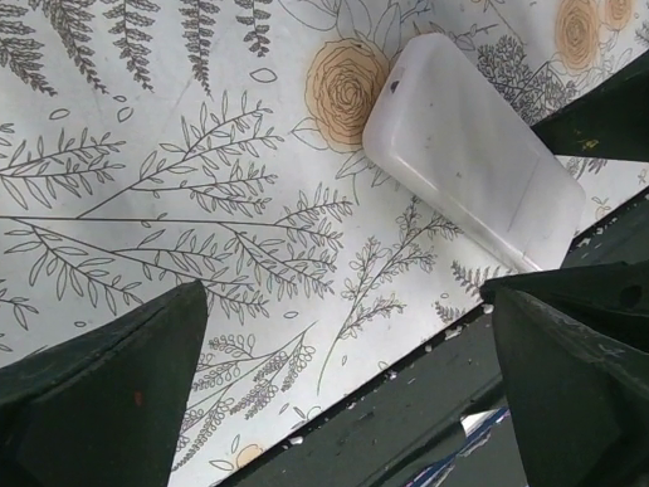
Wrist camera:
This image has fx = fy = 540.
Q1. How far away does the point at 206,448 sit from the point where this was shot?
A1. 191 mm.

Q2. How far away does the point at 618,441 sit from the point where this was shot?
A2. 78 mm.

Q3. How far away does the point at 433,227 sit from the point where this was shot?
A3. 233 mm.

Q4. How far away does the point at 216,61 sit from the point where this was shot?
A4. 169 mm.

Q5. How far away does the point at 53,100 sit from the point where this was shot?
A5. 147 mm.

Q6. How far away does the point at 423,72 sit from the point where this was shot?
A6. 191 mm.

